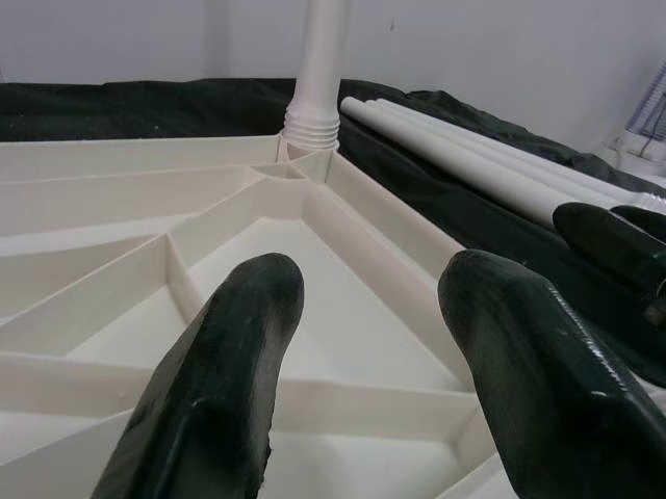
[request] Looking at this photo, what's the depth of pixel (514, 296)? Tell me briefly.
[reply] Looking through the camera, pixel (514, 296) is about 0.071 meters away.
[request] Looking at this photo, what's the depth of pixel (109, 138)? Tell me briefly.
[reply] Looking through the camera, pixel (109, 138) is about 0.393 meters away.
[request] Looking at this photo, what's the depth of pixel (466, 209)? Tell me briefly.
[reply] Looking through the camera, pixel (466, 209) is about 0.400 meters away.
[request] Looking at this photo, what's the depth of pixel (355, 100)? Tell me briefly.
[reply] Looking through the camera, pixel (355, 100) is about 0.587 meters away.
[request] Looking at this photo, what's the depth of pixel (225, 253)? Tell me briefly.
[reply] Looking through the camera, pixel (225, 253) is about 0.273 meters away.
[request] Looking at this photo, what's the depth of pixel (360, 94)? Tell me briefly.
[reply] Looking through the camera, pixel (360, 94) is about 0.677 meters away.
